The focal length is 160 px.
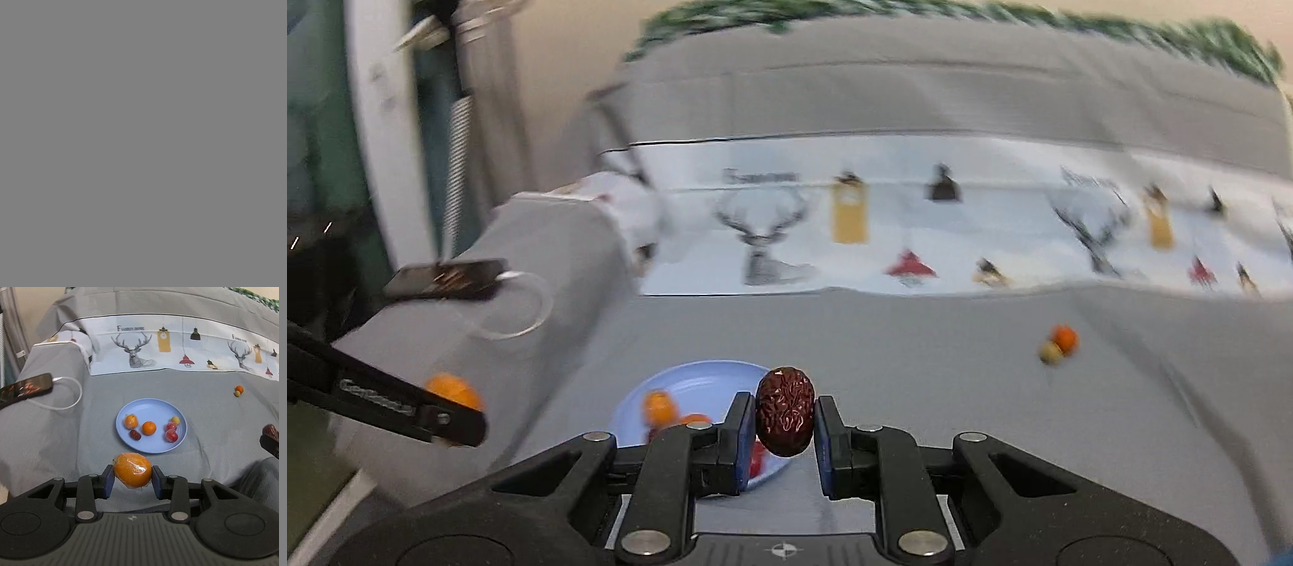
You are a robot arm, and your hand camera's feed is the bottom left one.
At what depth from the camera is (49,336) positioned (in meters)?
0.625

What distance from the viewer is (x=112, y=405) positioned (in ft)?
1.709

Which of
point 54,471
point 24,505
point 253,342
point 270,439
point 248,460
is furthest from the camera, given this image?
point 253,342

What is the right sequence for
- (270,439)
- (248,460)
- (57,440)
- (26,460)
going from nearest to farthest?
(270,439)
(26,460)
(57,440)
(248,460)

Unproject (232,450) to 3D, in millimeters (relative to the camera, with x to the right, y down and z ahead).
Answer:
(276, 69, 413)

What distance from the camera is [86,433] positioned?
0.442m

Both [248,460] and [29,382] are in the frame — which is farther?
[248,460]

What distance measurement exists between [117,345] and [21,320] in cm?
71.6

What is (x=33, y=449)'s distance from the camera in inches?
9.57

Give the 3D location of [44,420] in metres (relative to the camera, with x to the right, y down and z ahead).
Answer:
(-0.195, -0.013, 0.289)

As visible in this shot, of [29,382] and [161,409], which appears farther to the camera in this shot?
[161,409]

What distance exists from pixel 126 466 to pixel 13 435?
253 millimetres

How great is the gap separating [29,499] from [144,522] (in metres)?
0.057

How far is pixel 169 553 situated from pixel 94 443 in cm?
40.7

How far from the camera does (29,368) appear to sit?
0.390 m

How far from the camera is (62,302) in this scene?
0.519 metres

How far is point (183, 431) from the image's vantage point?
440 millimetres

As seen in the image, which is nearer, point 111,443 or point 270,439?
point 270,439

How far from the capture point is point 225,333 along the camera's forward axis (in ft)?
2.186

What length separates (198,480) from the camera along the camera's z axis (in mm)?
362

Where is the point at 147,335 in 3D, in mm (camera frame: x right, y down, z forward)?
(41, -433, 675)

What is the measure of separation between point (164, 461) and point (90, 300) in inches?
29.03

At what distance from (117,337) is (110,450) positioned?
0.537 metres
